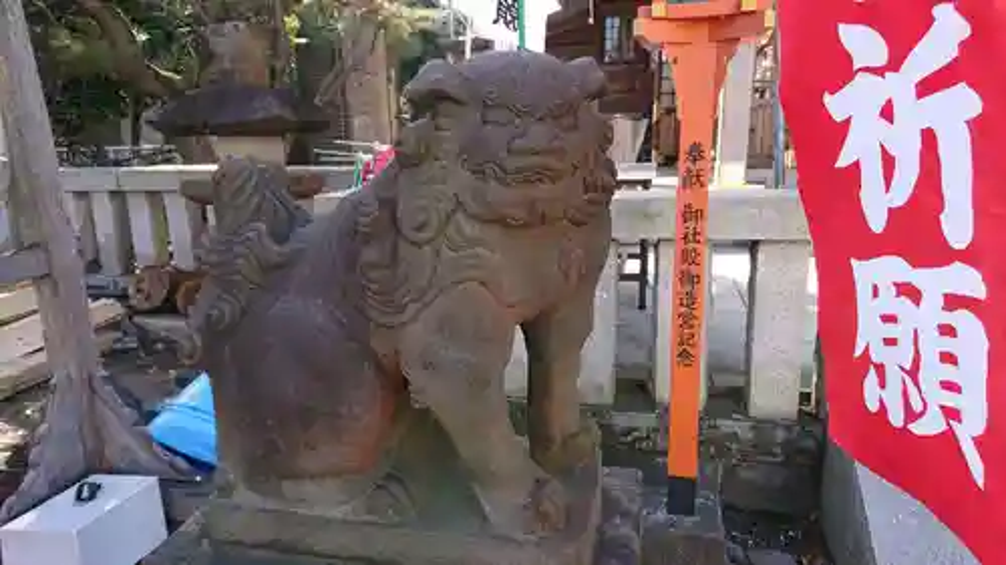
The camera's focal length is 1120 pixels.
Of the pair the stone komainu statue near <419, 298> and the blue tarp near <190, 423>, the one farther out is the blue tarp.
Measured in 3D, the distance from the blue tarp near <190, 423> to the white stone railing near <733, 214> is one hundred eighty-one centimetres.
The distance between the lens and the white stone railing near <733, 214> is three hundred nine centimetres.
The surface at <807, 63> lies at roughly two hundred two centimetres from the camera.
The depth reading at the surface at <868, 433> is two hundred six centimetres.
